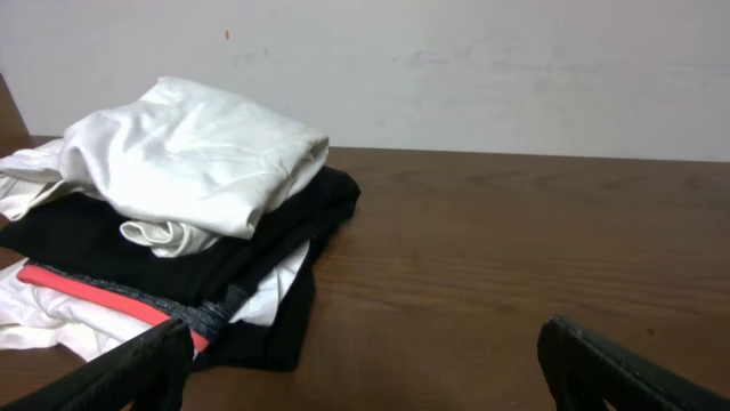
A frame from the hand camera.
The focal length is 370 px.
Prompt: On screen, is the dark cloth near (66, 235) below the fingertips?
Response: no

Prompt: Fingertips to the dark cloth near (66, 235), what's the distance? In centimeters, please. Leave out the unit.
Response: 25.0

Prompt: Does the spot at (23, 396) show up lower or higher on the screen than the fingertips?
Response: lower

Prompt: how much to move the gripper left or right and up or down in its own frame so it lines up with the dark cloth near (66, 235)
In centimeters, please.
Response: 20.0 left, then 5.3 down

